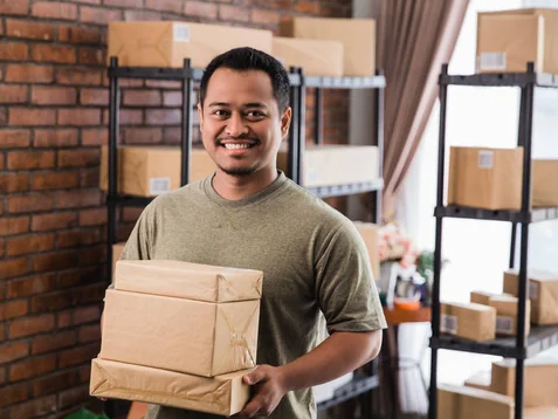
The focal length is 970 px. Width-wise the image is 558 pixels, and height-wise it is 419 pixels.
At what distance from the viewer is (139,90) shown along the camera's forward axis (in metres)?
3.77

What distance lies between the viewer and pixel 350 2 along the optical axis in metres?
5.11

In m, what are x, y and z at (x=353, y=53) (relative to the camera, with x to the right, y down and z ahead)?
(0.32, -0.66, 4.13)

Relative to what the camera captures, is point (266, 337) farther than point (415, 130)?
No

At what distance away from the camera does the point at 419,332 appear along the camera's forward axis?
493 cm

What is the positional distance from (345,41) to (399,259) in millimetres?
987

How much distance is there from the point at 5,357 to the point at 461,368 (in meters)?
2.41

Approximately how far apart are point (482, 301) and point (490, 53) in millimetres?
929

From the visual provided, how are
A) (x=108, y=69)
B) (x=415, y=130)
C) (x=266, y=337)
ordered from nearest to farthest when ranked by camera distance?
(x=266, y=337) → (x=108, y=69) → (x=415, y=130)

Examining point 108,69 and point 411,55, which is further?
point 411,55

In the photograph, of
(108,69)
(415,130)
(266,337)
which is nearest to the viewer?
(266,337)

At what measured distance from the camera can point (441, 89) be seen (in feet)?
11.7

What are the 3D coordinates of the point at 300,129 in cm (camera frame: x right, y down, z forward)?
(8, -30, 362)

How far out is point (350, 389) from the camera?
410cm

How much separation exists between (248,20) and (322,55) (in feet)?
2.06

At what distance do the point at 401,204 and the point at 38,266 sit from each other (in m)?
2.16

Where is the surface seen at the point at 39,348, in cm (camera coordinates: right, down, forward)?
(-83, 48, 337)

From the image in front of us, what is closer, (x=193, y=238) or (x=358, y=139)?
(x=193, y=238)

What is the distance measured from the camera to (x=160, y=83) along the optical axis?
153 inches

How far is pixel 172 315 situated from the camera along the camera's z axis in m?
1.73

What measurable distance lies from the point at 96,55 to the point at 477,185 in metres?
1.45

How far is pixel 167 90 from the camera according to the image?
154 inches

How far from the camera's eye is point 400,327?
4.87 m
